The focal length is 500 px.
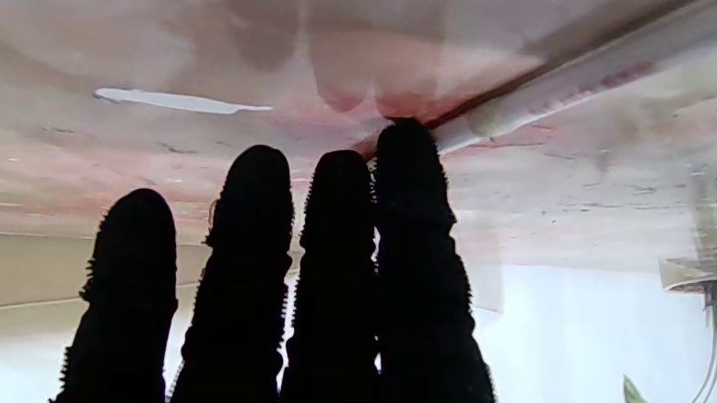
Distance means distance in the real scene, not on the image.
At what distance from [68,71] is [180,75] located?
2.6 centimetres

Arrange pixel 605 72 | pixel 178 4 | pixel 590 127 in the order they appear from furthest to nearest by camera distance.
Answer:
pixel 590 127, pixel 605 72, pixel 178 4

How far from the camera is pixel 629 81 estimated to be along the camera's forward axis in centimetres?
10.7

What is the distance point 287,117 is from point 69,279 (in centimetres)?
35.1

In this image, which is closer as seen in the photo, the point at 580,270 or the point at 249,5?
the point at 249,5

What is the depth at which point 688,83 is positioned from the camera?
0.363 ft

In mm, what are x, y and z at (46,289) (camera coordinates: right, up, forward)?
(-243, -68, 381)

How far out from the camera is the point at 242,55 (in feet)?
0.34

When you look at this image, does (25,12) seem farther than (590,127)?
No

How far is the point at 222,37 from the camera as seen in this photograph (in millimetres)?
97

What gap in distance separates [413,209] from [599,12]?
0.163 ft

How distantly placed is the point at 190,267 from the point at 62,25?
35.7 centimetres

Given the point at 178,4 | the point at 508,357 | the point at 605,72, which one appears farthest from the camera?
the point at 508,357

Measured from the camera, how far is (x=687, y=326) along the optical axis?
660 mm

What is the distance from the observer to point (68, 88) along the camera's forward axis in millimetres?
122

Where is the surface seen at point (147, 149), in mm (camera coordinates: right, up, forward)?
(-66, 16, 154)

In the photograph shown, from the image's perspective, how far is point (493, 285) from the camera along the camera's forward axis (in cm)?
58.9

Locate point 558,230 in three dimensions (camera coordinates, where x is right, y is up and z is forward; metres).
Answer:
(0.138, -0.019, 0.362)

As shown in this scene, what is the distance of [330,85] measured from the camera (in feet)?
0.39

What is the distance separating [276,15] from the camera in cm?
8.9

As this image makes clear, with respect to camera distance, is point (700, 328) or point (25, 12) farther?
point (700, 328)

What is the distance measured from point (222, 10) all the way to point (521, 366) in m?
0.58

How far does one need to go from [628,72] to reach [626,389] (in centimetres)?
62.0
